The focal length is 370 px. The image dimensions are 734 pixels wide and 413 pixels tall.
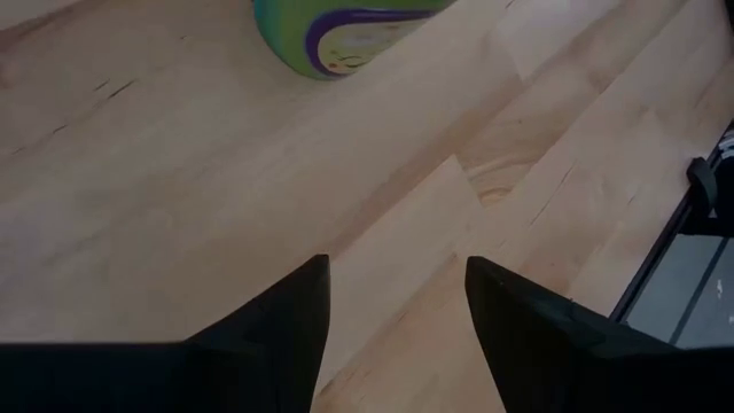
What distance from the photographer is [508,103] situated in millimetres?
240

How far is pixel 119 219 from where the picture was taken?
13.7 cm

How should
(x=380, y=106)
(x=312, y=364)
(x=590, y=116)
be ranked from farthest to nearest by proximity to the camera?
(x=590, y=116)
(x=380, y=106)
(x=312, y=364)

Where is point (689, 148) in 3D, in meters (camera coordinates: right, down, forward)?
(0.323, -0.062, 0.370)

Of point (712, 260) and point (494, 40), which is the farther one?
point (712, 260)

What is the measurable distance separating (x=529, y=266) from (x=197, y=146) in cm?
21.4

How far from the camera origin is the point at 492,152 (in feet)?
0.764

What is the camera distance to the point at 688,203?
36.9 cm

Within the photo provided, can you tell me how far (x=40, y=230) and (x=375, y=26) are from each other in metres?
0.134

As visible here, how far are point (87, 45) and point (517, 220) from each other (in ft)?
0.781

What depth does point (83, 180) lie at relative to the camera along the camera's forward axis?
132 mm

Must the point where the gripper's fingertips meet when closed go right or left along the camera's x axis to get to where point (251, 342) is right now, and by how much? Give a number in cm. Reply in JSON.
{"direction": "left", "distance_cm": 2.9}

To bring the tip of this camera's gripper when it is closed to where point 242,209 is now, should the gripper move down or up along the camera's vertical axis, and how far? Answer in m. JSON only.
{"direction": "up", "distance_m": 0.019}

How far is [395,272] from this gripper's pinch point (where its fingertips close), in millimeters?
89

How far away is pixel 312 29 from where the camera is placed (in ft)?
0.444

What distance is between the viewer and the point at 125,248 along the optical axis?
0.454 ft

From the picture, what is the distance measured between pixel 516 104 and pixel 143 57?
21.0cm

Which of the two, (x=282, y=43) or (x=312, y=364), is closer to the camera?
(x=312, y=364)

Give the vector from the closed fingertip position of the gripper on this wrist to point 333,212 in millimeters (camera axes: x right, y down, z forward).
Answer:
(-28, -18, 70)

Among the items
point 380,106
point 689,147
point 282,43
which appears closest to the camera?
point 282,43

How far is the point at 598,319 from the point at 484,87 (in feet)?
0.624

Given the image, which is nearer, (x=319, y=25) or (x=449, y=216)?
(x=319, y=25)

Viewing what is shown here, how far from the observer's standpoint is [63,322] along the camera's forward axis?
0.129 metres

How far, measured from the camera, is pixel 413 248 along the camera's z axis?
0.203m

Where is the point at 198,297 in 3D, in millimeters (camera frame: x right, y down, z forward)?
(-70, 36, 151)

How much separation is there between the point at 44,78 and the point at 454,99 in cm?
18.7

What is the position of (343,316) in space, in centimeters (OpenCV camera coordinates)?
(-1.3, 5.2, 18.3)
